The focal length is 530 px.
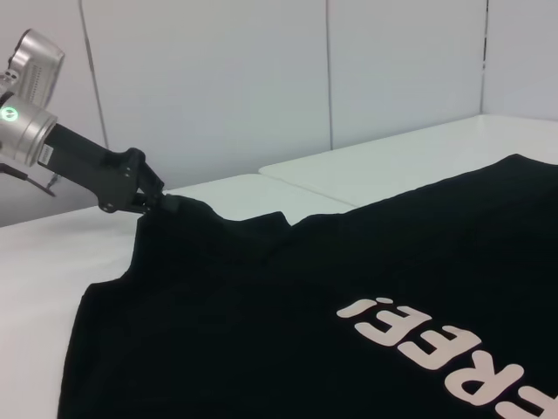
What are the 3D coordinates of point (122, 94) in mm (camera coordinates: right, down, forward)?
(-245, -175, 805)

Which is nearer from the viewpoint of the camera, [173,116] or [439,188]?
[439,188]

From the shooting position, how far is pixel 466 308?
0.414m

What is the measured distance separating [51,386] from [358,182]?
0.511 meters

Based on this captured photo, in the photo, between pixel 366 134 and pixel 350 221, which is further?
pixel 366 134

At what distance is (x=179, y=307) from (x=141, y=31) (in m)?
0.508

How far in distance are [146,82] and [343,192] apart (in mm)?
350

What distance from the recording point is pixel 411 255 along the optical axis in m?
0.516

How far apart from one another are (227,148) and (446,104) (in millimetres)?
508

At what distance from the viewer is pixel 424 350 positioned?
0.364m

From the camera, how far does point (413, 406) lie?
0.313 metres

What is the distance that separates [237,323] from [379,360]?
0.117 m

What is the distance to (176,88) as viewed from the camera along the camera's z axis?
2.756 feet

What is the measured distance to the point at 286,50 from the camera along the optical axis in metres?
0.913

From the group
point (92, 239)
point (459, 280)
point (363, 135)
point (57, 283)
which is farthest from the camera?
point (363, 135)

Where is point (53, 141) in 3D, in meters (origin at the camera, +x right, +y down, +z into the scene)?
(-0.228, -0.068, 0.528)

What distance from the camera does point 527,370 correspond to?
0.335 m

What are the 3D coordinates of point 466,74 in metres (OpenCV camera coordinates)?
(0.385, -0.288, 1.130)

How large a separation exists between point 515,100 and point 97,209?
0.862m

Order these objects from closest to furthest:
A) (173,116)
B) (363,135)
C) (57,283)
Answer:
(57,283) → (173,116) → (363,135)

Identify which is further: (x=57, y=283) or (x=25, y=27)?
(x=25, y=27)

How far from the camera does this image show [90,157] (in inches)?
21.17

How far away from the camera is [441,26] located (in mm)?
1061
